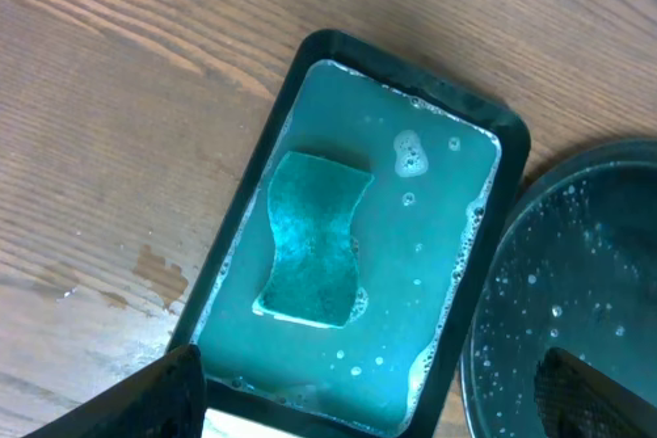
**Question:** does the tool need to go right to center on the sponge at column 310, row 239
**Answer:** No.

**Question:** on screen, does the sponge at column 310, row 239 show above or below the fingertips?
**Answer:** Above.

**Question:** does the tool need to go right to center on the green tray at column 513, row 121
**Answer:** Yes.

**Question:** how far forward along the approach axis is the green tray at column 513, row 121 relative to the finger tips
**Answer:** Roughly 26.1 centimetres.

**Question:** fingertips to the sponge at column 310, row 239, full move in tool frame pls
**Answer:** Left 4.3 centimetres / down 7.4 centimetres / forward 19.5 centimetres.

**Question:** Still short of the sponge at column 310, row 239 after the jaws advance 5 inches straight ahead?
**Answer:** Yes.

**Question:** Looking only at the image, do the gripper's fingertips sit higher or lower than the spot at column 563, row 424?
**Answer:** Higher.

